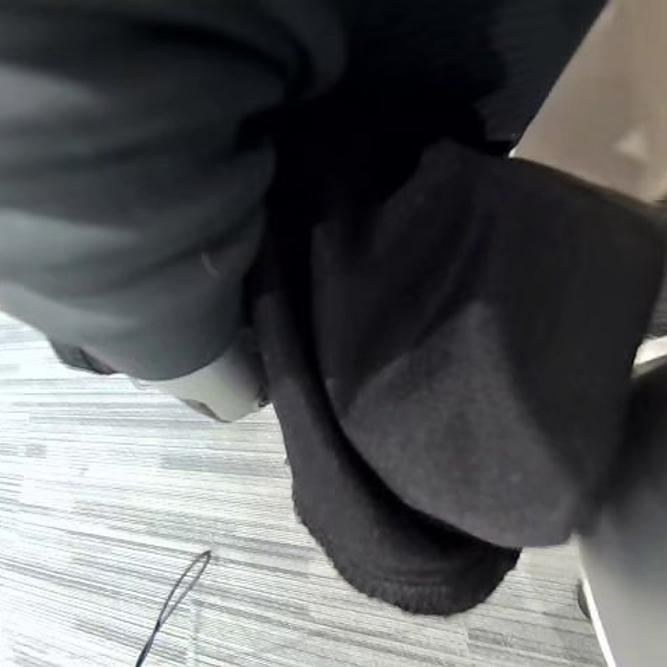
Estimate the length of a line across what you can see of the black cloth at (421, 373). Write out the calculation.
True size: about 7.1 cm
Opposite edges: (257, 332), (622, 423)
Apparent size = sqrt((622 - 257)^2 + (423 - 332)^2) = 376 px
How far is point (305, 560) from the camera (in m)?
0.75
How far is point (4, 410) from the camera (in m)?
1.16
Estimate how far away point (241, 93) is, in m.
0.06
